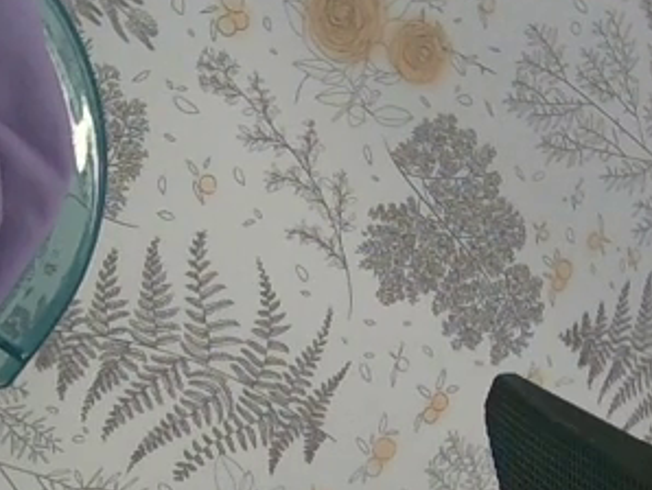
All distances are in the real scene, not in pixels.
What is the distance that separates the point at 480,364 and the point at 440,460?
2.01 inches

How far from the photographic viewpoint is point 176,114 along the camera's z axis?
13.07 inches

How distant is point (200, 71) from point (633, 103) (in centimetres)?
24.0

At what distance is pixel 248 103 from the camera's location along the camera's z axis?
34.7 cm

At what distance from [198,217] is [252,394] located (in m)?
0.081

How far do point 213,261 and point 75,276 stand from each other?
0.379 ft

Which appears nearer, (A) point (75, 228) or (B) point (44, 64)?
(B) point (44, 64)

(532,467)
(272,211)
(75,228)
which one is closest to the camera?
(532,467)

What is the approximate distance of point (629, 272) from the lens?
475mm

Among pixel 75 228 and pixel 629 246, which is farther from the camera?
pixel 629 246

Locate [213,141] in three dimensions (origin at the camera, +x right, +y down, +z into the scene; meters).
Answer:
(-0.045, -0.041, 0.342)

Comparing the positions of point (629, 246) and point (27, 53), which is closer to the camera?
point (27, 53)

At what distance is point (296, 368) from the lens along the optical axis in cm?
37.6

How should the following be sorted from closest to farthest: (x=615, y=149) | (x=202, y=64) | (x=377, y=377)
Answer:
(x=202, y=64), (x=377, y=377), (x=615, y=149)

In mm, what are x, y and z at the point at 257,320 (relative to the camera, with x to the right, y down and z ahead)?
(-30, 32, 362)

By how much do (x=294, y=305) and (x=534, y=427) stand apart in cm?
24.6

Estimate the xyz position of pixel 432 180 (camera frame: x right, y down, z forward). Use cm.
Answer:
(4.7, -2.9, 40.0)

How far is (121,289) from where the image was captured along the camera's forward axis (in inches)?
12.95

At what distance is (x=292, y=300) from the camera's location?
0.370m

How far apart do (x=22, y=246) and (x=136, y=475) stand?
0.154 meters

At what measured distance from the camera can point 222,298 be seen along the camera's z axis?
1.156 feet

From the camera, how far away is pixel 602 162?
0.453 meters

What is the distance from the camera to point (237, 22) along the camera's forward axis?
0.340 meters
